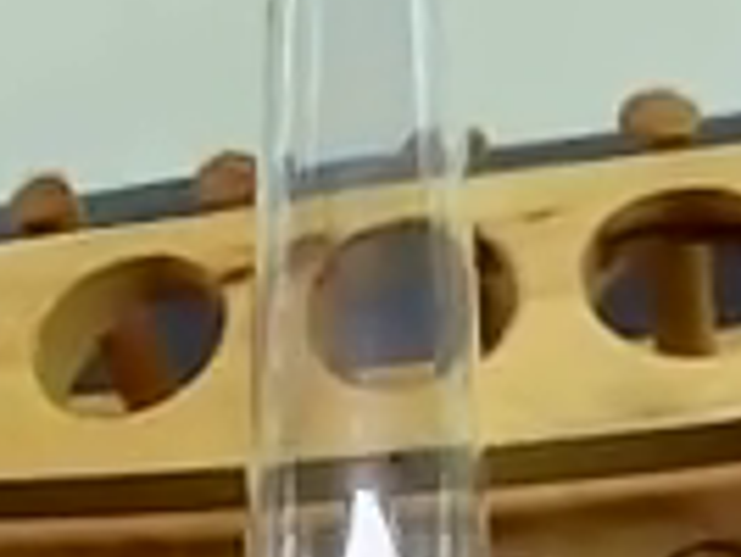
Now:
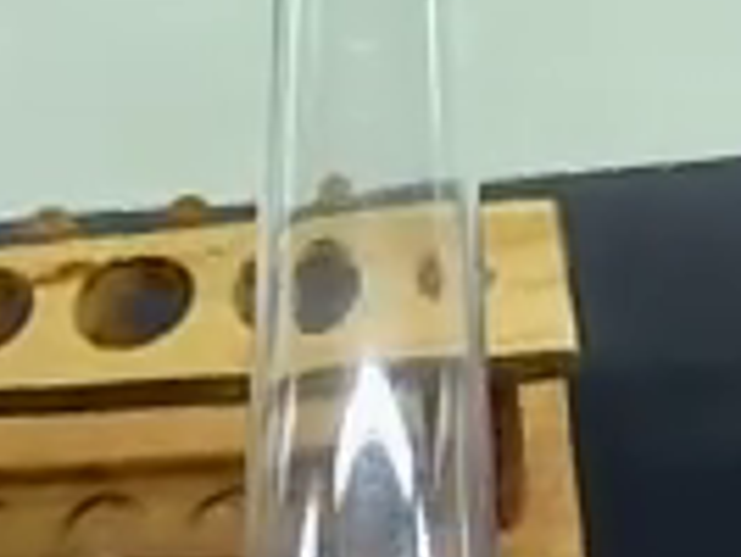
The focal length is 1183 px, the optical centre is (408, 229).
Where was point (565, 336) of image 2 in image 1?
out of view
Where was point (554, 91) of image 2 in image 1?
[687, 40]
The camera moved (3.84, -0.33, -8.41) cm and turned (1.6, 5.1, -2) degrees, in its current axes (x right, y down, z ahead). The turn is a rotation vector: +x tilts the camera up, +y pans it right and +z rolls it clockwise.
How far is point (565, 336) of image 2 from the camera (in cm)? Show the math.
Same point in image 1: out of view, so can't triangulate
Depth by eye ≈ 18.6 cm
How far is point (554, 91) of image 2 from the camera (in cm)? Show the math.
Same point in image 1: (687, 40)
Lens distortion: too large to triangulate
Depth by eye ≈ 171.0 cm
